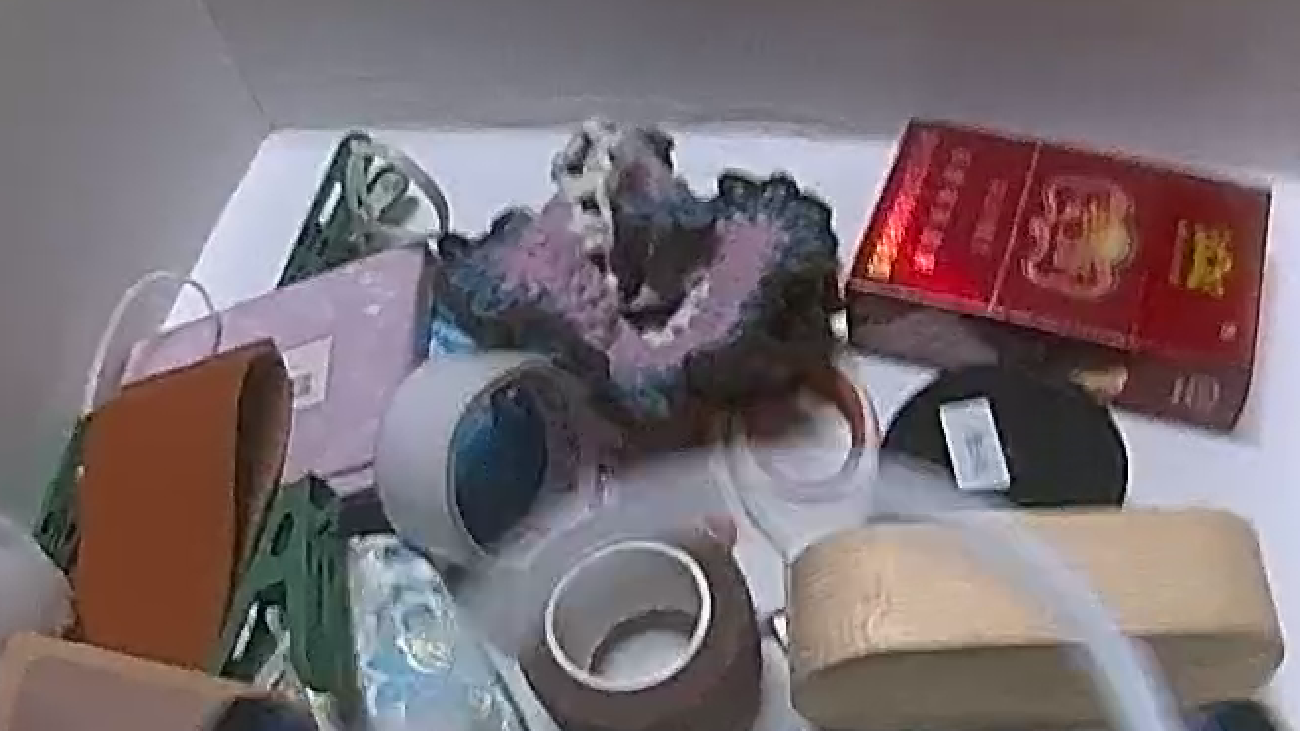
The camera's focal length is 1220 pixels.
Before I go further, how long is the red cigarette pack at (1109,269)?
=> 87mm.
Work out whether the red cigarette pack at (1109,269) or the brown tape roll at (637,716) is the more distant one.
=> The red cigarette pack.
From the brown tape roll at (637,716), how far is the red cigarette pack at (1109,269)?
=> 135mm.
